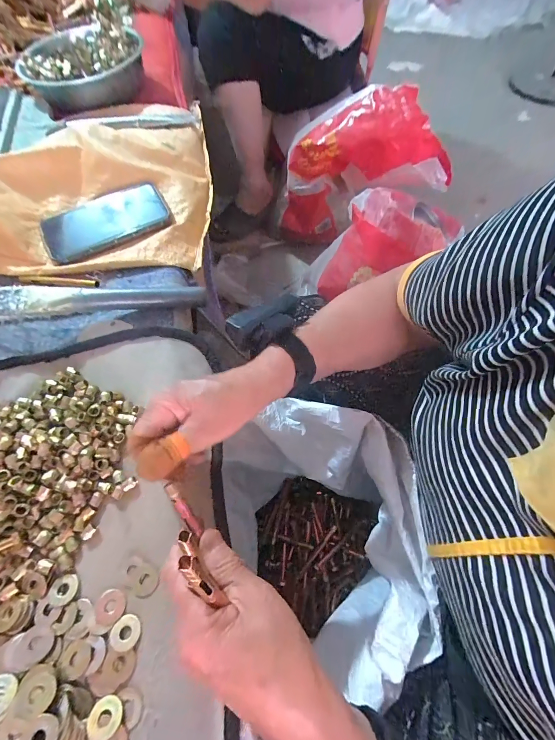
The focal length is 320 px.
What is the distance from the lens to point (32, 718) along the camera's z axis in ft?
0.672

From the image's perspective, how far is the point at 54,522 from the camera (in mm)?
269

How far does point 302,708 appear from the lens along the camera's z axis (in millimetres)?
172

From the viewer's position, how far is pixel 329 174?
831 millimetres

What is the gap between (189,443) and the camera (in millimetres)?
233

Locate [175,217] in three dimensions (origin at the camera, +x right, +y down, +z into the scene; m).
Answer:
(-0.143, -0.213, 0.449)

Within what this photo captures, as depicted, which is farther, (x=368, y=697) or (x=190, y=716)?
(x=368, y=697)

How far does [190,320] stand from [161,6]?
827 mm

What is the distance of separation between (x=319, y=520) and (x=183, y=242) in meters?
0.485

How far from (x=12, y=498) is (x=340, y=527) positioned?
18.20 inches

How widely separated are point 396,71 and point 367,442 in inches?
99.42

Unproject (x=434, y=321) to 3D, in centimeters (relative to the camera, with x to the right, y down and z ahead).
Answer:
(14.4, -4.4, 29.6)

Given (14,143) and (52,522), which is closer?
(52,522)

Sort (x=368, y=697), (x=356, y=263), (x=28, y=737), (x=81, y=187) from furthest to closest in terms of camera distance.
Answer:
(x=356, y=263) → (x=81, y=187) → (x=368, y=697) → (x=28, y=737)

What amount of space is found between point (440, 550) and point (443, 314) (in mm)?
197

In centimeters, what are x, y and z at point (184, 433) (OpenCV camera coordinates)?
(-6.7, 4.6, 23.2)

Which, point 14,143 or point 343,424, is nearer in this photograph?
point 343,424

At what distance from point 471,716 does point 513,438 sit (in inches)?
9.07

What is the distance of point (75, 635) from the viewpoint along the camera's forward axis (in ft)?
0.778

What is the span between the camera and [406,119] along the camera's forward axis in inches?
26.50

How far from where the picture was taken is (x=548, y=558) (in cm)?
19.1

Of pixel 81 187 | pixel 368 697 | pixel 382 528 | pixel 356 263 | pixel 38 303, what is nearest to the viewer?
pixel 368 697

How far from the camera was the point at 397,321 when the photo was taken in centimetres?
33.6
